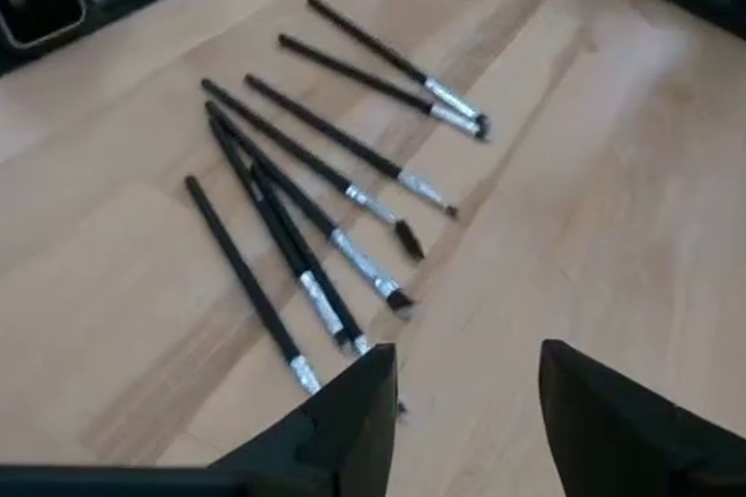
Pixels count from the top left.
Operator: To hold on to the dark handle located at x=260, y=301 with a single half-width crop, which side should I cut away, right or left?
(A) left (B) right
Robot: (B) right
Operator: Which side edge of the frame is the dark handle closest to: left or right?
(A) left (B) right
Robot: (A) left
